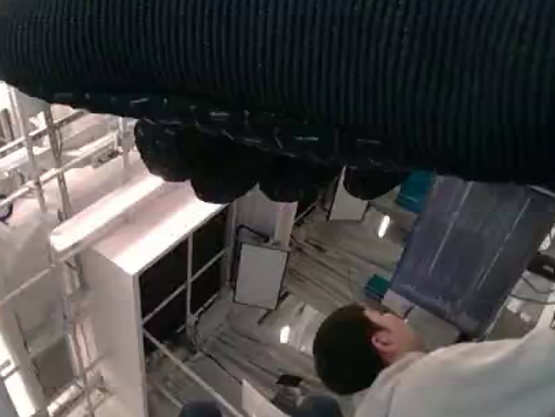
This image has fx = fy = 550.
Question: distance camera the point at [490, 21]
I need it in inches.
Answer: ~2.4 inches

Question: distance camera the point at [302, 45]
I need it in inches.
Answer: ~2.7 inches

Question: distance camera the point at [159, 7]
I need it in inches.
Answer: ~2.9 inches

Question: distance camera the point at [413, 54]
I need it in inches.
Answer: ~2.5 inches

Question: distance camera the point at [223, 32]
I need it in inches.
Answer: ~2.8 inches

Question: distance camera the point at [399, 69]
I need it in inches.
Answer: ~2.6 inches

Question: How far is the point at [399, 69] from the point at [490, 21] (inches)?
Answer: ~0.4 inches

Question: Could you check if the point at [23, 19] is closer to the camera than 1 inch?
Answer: no

